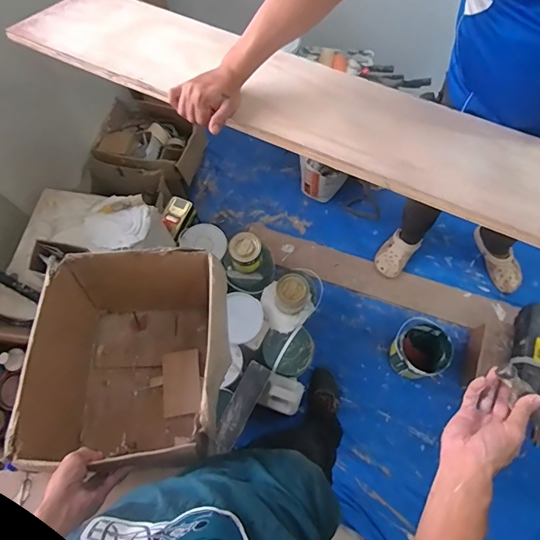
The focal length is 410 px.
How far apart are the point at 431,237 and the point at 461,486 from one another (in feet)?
4.39

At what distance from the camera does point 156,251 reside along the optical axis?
774 millimetres

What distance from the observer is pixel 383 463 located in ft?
4.71

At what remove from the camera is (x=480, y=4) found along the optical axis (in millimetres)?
668

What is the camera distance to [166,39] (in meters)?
0.89

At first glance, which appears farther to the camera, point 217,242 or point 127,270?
point 217,242

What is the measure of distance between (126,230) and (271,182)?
2.711 feet

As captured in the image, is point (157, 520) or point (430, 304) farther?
point (430, 304)

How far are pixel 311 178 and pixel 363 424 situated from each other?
976 mm

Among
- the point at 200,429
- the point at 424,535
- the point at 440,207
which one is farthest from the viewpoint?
the point at 440,207

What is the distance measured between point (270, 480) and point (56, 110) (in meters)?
1.32

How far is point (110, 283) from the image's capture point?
85.6 cm

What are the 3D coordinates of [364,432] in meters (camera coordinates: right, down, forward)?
(0.349, 0.598, 1.492)

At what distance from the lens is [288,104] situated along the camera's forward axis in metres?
0.79

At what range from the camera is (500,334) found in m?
1.37

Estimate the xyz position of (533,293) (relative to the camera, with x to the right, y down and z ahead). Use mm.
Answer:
(1056, 92, 1617)

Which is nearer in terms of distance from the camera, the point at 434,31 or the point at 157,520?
the point at 157,520

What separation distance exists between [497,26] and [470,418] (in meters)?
0.63

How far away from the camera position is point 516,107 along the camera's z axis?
76.4 centimetres

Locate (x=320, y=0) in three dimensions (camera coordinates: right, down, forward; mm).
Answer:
(84, -448, 678)

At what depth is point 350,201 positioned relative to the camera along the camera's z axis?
67.94 inches

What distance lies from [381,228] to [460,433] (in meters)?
1.24

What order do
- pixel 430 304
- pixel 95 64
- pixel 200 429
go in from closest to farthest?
pixel 200 429
pixel 95 64
pixel 430 304
